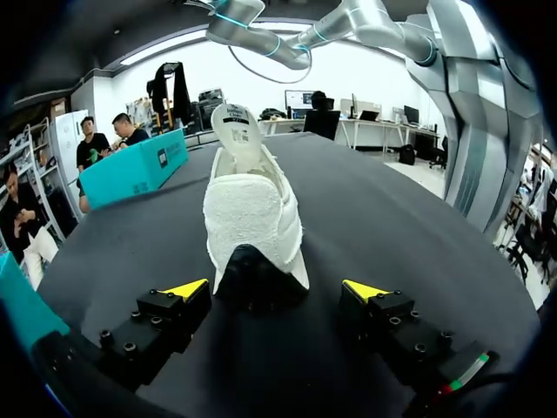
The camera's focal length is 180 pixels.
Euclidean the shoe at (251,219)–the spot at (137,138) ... 198 centimetres
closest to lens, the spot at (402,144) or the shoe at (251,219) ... The shoe at (251,219)
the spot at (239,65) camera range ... 229 centimetres
